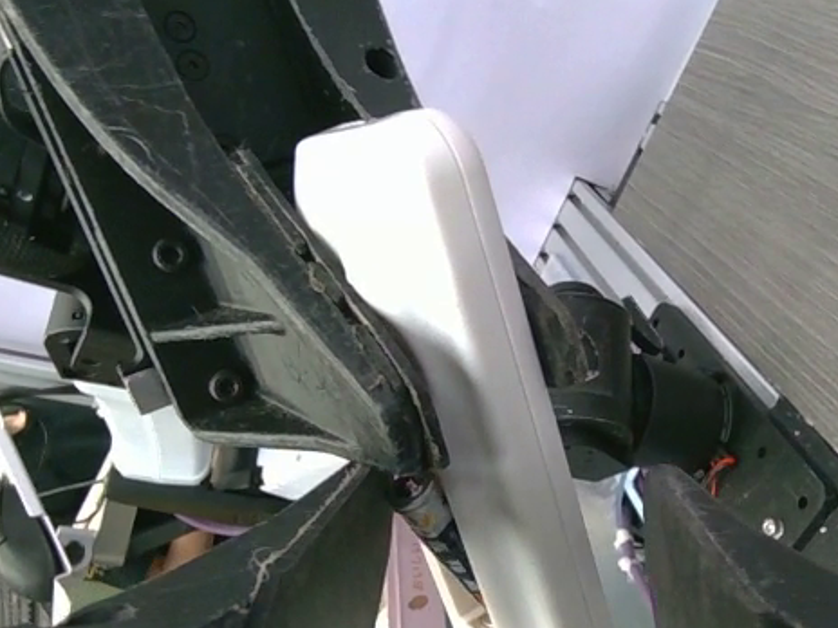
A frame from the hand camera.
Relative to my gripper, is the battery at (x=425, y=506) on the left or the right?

Left.

